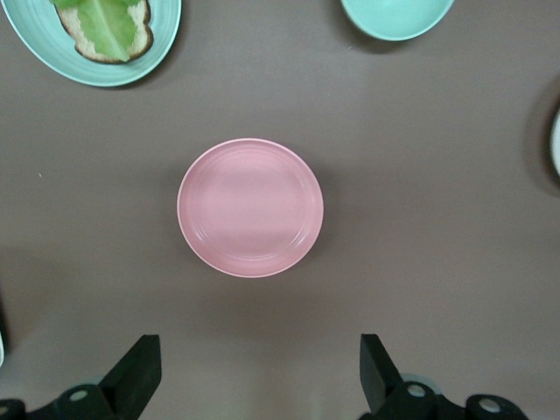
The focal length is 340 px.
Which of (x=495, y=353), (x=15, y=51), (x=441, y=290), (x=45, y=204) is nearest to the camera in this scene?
(x=15, y=51)

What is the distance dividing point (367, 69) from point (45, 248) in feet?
1.702

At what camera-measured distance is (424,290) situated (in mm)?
539

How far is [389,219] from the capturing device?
1.643 ft

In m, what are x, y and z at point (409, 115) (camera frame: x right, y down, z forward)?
(0.172, -0.134, 0.457)

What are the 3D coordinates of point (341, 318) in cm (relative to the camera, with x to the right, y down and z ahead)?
(9.5, 16.9, 54.8)

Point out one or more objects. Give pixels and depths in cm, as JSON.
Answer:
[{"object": "pink plate", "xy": [249, 207], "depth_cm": 48.6}]

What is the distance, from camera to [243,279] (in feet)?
1.714

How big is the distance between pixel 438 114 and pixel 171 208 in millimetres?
394

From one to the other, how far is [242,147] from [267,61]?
0.113 meters

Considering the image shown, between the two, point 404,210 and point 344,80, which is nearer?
point 344,80

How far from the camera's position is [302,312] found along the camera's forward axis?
1.782ft

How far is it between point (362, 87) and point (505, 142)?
22.0 cm

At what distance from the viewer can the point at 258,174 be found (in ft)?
1.546

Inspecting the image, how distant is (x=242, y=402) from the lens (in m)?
0.594

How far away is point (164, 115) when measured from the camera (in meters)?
0.446

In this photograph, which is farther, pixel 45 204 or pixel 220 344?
pixel 220 344

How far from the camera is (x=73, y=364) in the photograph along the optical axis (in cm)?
55.6
